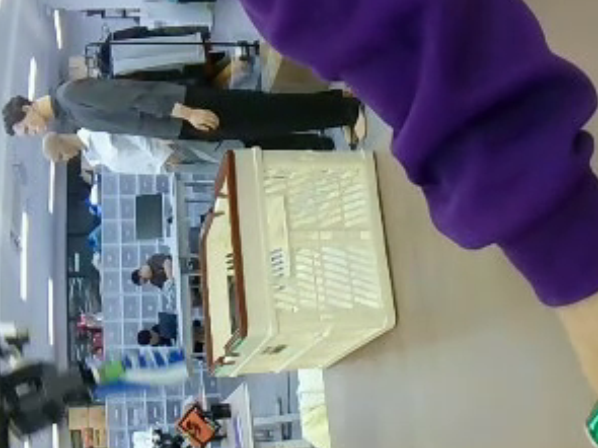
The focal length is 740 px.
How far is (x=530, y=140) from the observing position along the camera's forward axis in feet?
1.106

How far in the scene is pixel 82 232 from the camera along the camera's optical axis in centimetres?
490.7

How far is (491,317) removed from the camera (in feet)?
2.177

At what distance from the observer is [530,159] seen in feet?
1.108

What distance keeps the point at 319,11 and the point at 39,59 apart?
520.5 cm

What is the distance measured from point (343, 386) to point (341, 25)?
0.876 m

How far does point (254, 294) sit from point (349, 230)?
14.1 cm

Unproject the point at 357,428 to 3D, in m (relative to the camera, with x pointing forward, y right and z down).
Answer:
(1.090, 0.088, 0.310)

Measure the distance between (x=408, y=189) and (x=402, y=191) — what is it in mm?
20

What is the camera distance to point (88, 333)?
15.471 feet

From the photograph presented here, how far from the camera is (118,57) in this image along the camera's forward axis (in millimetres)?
3298

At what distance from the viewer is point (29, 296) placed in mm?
4754

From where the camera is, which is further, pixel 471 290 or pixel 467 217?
pixel 471 290

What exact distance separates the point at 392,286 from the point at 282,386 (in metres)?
2.419

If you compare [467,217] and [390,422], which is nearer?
[467,217]

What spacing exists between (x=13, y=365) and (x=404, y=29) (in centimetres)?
66.8

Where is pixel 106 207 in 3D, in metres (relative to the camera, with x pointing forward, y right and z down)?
(4.944, -1.315, -0.126)

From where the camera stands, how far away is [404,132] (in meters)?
0.355

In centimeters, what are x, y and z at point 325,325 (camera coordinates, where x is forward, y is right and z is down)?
(86.5, 3.1, 11.9)

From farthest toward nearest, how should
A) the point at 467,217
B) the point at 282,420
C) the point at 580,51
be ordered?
the point at 282,420, the point at 580,51, the point at 467,217

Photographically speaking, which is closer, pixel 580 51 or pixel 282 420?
pixel 580 51

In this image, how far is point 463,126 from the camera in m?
0.341

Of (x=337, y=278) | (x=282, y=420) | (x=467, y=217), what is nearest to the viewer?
(x=467, y=217)
